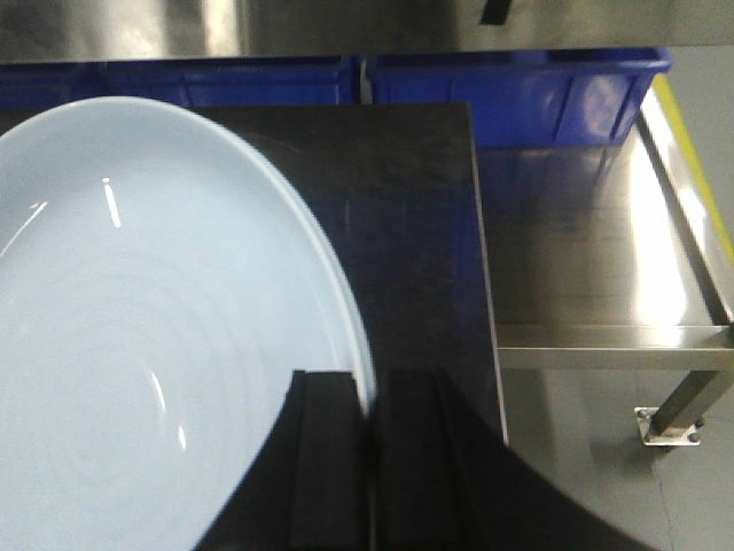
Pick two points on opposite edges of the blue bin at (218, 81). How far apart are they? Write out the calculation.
True size ≈ 40.2 cm
Edge pixels: (106, 84), (358, 79)
Size in the image = √((358 - 106)² + (84 - 79)²) = 252 px
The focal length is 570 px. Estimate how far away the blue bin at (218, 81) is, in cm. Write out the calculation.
Distance from the camera = focal length × true size / size in the image = 570 × 40.2 / 252 = 90.9 cm
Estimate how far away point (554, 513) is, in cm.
7.3
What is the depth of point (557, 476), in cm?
108.9
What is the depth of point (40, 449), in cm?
16.5
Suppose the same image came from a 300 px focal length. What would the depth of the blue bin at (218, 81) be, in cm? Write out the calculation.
Distance from the camera = focal length × true size / size in the image = 300 × 40.2 / 252 = 47.9 cm
